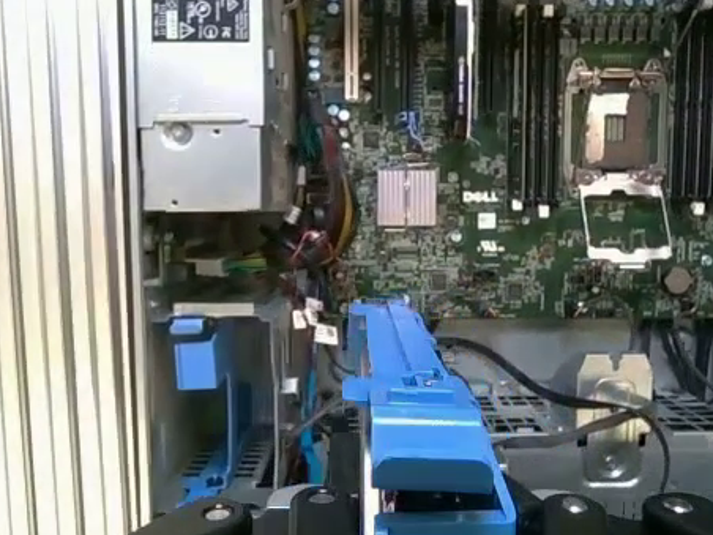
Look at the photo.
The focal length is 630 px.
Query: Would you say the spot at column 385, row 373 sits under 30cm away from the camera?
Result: Yep.
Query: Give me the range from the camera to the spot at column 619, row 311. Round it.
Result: 49cm.
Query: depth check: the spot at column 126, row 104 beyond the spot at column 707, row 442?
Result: Nope.
